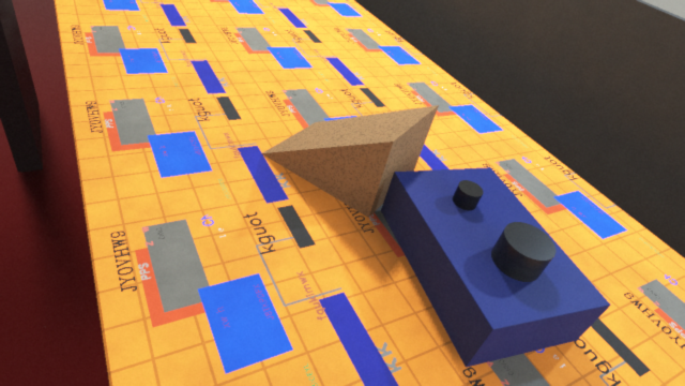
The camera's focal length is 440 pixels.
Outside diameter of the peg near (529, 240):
49 millimeters
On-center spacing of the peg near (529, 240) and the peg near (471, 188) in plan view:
87 millimeters
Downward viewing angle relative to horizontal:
39 deg
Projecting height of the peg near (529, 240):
30 millimeters
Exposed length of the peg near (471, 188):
20 millimeters
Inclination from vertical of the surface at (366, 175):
0 deg
